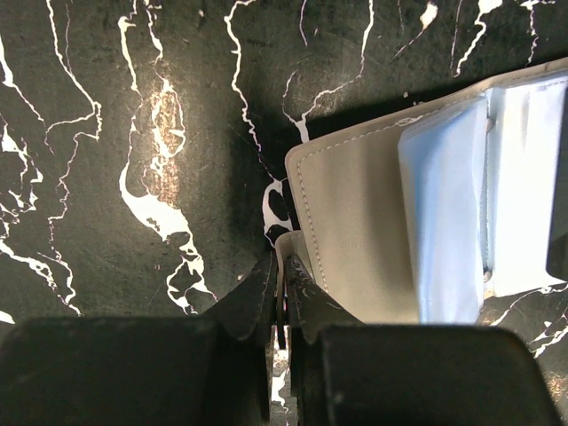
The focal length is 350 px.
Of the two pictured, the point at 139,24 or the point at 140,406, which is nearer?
the point at 140,406

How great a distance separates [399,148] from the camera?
0.370ft

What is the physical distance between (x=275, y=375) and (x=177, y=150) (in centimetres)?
12.7

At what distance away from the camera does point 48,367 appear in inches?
1.23

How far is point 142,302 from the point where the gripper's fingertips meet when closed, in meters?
0.065

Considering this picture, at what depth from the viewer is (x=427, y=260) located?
0.404 ft

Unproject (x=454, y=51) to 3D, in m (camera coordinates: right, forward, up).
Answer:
(0.060, 0.122, 0.059)

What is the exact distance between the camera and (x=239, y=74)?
0.389ft

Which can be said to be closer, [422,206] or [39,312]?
[422,206]

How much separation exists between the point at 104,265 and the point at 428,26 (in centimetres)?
15.5

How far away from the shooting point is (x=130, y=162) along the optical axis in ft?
0.419

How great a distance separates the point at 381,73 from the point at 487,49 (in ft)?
0.129

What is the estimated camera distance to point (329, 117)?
0.419ft

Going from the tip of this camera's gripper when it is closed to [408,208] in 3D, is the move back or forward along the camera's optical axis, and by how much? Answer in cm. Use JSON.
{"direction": "back", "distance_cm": 3.1}

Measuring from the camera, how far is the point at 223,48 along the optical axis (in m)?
0.114

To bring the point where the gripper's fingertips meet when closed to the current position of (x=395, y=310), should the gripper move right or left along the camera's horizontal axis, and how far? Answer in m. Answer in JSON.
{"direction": "right", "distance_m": 0.051}

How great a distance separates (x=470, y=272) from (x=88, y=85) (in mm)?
159

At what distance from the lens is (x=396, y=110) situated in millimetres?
129

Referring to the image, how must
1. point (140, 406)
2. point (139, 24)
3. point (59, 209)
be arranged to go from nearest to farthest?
point (140, 406) < point (139, 24) < point (59, 209)

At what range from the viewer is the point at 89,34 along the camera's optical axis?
0.109 metres

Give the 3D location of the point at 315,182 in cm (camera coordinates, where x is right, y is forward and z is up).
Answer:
(1.2, 13.3, 1.3)

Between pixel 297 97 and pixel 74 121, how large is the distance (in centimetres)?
7.9

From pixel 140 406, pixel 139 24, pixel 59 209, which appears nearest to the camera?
pixel 140 406

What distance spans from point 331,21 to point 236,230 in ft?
0.277

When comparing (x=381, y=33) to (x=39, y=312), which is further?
(x=39, y=312)

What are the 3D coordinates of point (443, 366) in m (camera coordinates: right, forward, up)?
(0.014, 0.031, -0.014)

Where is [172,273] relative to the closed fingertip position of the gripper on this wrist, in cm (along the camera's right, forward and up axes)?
(-4.7, 0.1, -0.6)
